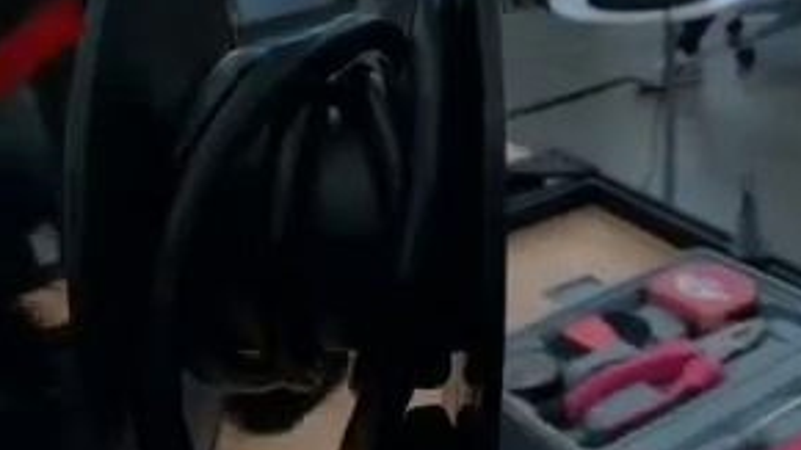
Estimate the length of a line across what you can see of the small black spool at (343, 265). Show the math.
True size ≈ 4.5 cm
Edge pixels: (64, 265), (501, 265)
Size in the image = 501 - 64 = 437 px
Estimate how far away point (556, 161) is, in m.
0.80
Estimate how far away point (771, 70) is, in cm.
330.0
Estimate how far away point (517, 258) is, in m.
0.70
